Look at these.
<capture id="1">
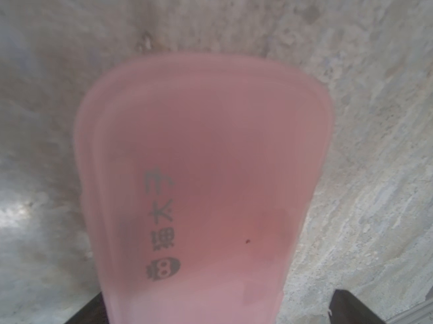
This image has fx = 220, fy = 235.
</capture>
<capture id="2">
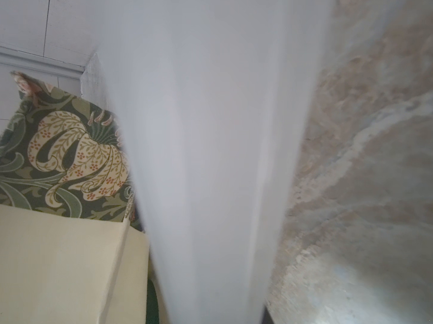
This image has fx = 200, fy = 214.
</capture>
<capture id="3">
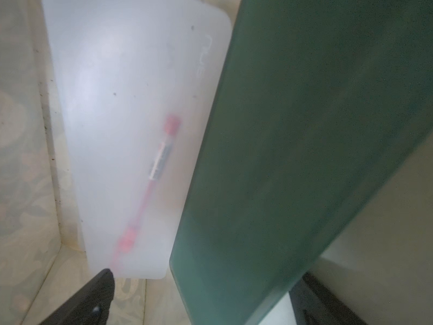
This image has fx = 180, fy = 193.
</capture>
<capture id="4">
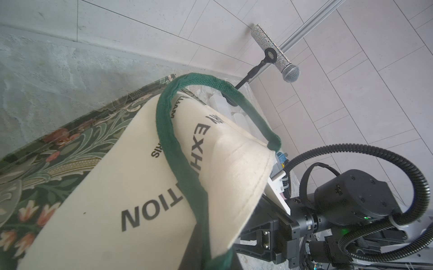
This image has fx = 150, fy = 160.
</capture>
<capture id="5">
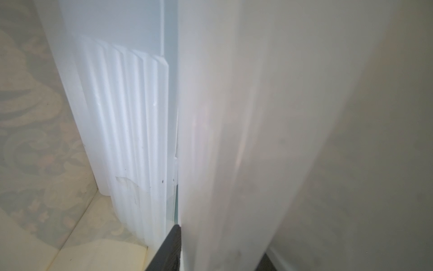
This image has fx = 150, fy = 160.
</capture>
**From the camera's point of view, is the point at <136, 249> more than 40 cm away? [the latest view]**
No

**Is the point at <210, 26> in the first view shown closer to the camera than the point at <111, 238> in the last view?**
Yes

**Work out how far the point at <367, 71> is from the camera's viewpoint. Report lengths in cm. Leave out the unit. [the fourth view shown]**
59.3

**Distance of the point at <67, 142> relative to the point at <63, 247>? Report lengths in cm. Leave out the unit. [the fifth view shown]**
11.1

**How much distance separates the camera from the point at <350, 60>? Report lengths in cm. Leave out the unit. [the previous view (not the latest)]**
61.8

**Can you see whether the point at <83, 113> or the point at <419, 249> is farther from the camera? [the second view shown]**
point at <83, 113>

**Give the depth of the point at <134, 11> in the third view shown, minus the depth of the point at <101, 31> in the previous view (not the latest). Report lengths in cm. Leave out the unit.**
-26.4

